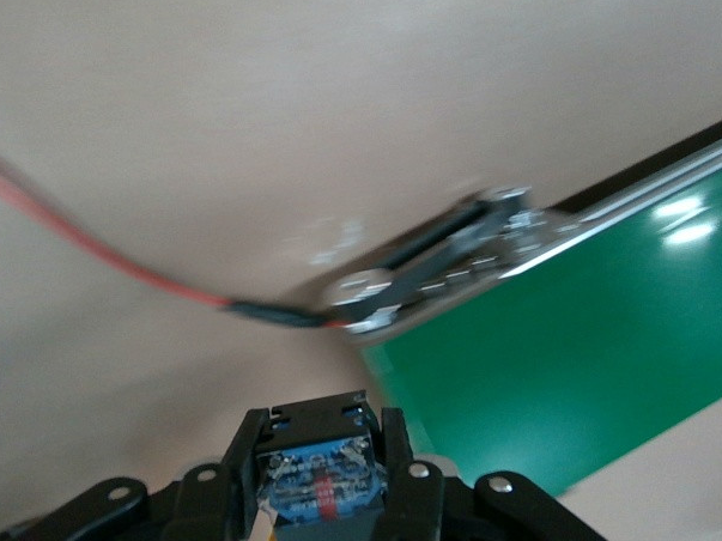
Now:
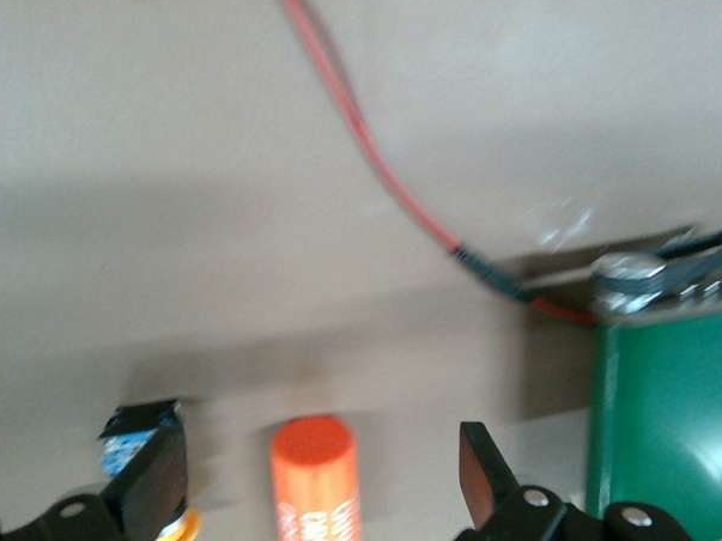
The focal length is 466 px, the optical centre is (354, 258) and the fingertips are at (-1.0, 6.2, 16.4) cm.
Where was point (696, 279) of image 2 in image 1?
[429, 279]
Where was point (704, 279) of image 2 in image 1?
[439, 275]
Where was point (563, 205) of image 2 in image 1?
[325, 225]
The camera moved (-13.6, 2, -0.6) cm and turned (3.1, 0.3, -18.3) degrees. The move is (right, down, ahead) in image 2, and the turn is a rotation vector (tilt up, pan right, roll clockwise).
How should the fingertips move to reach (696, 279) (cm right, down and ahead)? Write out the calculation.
Match in image 1: (429, 279)
Lens distortion: small
Without the rotation = (429, 279) rotated by (-3.1, -0.3, 18.3) degrees = (412, 326)
Disparity in x = 412 − 696 = -284 px
Pixels from centre = 412 − 354 = 58 px
Depth = (focal length × move right − pixels from centre × move ahead) ÷ disparity = (466 × (-13.6) − 58 × (-0.6)) ÷ (-284) = (-6337.6 − (-34.8)) ÷ (-284) = -6302.8 ÷ (-284) = 22.2 cm
Right of the camera ≈ 16.5 cm
Down from the camera ≈ 1.0 cm
From the fingertips = (right, down, depth) − fingertips = (16.5, 1.0, 22.2) − (-1.0, 6.2, 16.4) = (17.5, -5.2, 5.8) cm
Between the fingers? no
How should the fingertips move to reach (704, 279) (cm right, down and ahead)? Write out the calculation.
Match in image 1: (439, 275)
Lens distortion: small
Without the rotation = (439, 275) rotated by (-3.1, -0.3, 18.3) degrees = (423, 325)
Disparity in x = 423 − 704 = -281 px
Pixels from centre = 423 − 354 = 69 px
Depth = (focal length × move right − pixels from centre × move ahead) ÷ disparity = (466 × (-13.6) − 69 × (-0.6)) ÷ (-281) = (-6337.6 − (-41.4)) ÷ (-281) = -6296.2 ÷ (-281) = 22.4 cm
Right of the camera ≈ 17.1 cm
Down from the camera ≈ 1.0 cm
From the fingertips = (right, down, depth) − fingertips = (17.1, 1.0, 22.4) − (-1.0, 6.2, 16.4) = (18.1, -5.2, 6.0) cm
Between the fingers? no
